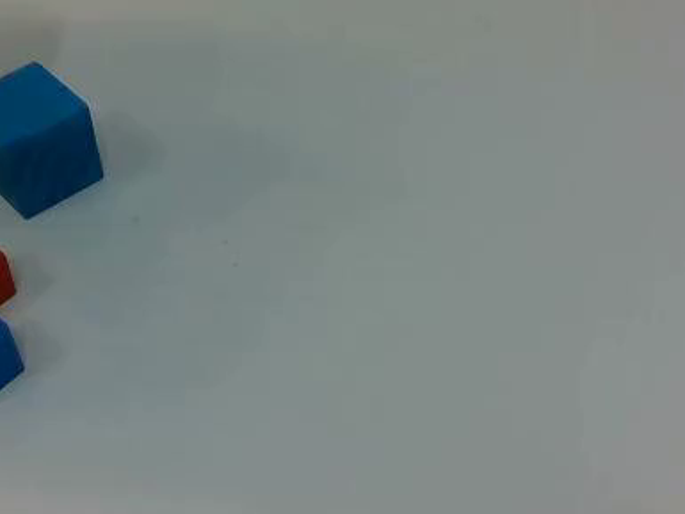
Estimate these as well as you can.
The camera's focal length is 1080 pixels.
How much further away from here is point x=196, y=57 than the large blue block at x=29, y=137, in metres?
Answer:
Depth difference is 0.132 meters.
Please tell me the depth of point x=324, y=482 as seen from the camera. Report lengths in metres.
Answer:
Depth: 0.448 meters.
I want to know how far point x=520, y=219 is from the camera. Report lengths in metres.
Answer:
I'd say 0.560 meters.
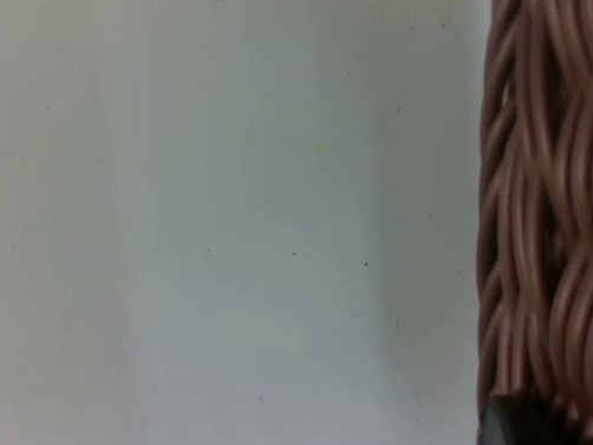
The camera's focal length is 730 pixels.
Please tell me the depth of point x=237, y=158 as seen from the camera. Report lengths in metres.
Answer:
Depth: 0.251 meters.
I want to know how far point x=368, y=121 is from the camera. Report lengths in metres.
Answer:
I'd say 0.273 meters.
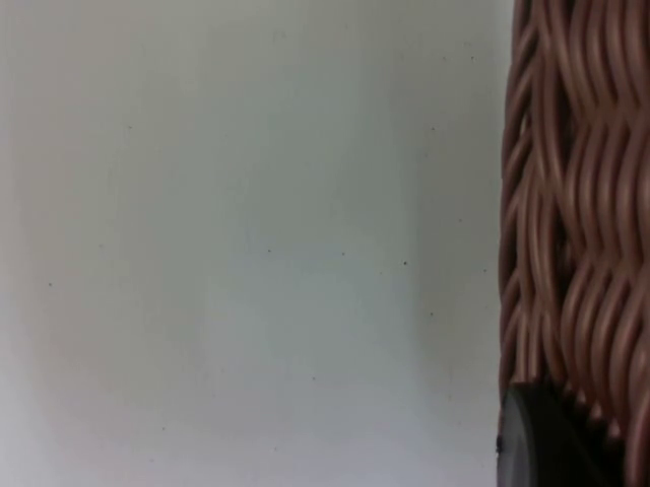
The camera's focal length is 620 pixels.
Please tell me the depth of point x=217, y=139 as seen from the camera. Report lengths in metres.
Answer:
Depth: 0.236 meters.
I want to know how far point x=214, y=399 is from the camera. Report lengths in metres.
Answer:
I'd say 0.242 meters.
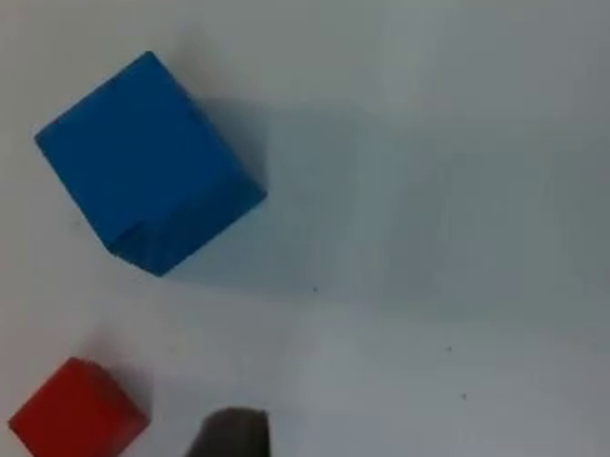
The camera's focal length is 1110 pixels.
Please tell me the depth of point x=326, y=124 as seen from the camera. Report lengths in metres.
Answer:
Depth: 0.402 meters.
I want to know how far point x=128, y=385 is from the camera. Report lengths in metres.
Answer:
I'd say 0.394 meters.
